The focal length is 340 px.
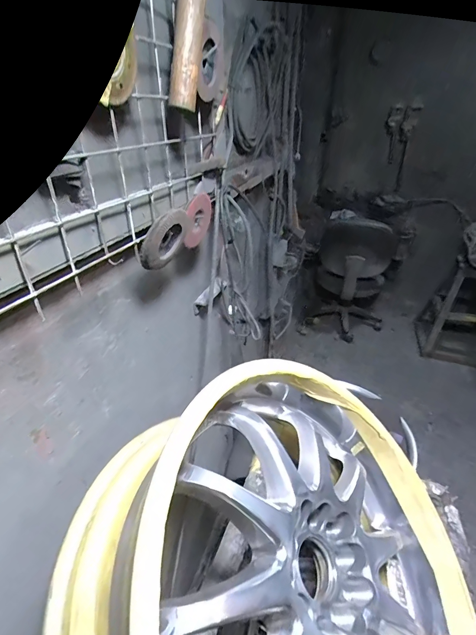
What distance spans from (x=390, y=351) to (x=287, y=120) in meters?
1.333

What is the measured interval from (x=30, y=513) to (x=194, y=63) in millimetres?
602

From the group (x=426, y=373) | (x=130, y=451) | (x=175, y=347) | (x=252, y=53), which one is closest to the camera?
(x=130, y=451)

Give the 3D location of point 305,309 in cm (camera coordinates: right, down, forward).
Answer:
(39.3, -4.4, 198.7)

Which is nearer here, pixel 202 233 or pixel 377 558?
pixel 377 558

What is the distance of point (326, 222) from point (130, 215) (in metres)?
1.410

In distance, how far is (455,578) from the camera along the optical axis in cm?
46.1

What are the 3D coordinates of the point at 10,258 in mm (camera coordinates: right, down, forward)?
(-202, -52, 301)

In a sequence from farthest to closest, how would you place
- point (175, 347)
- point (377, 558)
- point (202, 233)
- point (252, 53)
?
point (252, 53), point (175, 347), point (202, 233), point (377, 558)

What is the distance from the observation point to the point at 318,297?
200.0cm

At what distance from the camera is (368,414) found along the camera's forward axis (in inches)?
20.67

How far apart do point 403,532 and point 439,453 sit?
101.7cm

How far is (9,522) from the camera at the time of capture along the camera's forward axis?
397 mm

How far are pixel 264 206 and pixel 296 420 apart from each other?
83.7 cm

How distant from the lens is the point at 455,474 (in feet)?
4.240

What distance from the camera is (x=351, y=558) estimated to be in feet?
1.343

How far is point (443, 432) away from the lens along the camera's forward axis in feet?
4.747

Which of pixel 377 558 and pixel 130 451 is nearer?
pixel 377 558

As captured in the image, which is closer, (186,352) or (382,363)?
(186,352)

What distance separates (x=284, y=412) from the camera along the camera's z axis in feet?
1.721

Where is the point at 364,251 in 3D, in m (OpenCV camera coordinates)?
(0.626, -0.325, 1.689)

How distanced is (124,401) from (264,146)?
33.17 inches

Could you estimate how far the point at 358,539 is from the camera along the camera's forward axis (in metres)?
0.415
